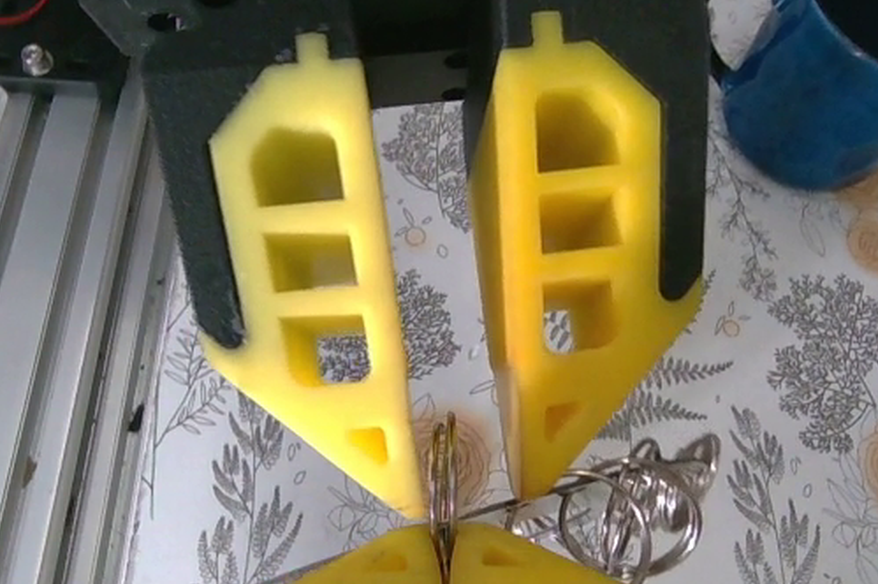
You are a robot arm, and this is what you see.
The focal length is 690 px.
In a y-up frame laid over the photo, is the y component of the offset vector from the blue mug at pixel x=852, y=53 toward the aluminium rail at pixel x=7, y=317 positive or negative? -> negative
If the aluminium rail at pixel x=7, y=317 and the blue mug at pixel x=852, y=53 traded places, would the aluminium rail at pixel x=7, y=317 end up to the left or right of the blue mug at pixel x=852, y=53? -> right
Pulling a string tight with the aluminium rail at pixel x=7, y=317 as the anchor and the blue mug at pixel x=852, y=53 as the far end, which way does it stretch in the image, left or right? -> right
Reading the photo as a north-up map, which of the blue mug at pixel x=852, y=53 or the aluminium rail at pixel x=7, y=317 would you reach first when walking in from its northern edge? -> the blue mug
